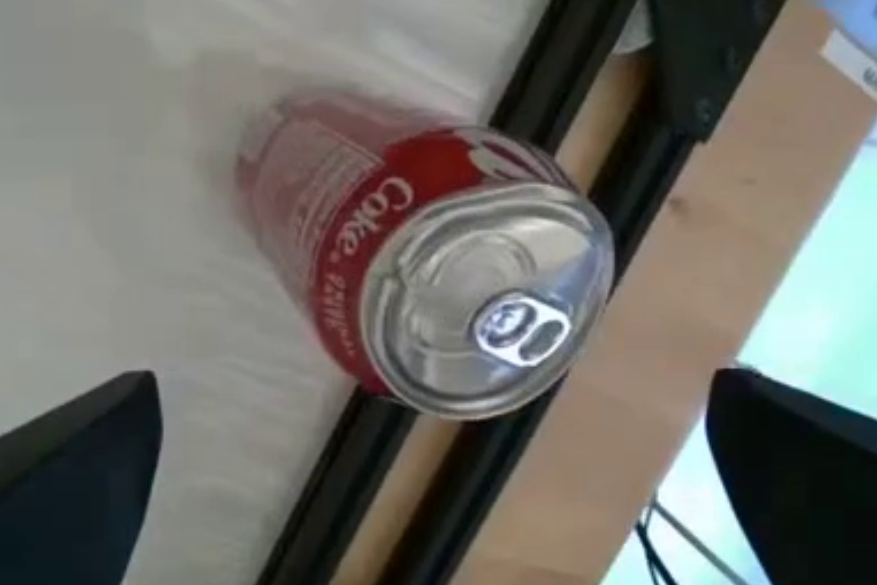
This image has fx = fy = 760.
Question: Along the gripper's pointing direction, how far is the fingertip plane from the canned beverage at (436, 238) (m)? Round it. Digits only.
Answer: 0.04

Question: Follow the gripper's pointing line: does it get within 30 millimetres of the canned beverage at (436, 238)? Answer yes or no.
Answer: yes

